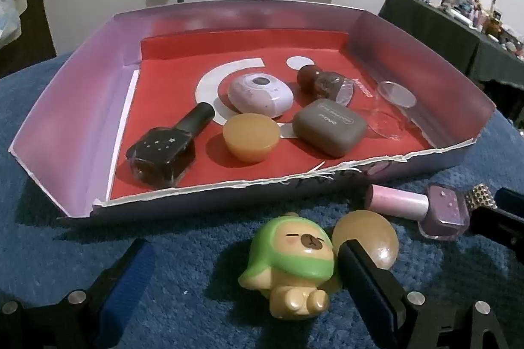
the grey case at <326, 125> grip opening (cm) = 4.8
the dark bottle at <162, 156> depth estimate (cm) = 14.4
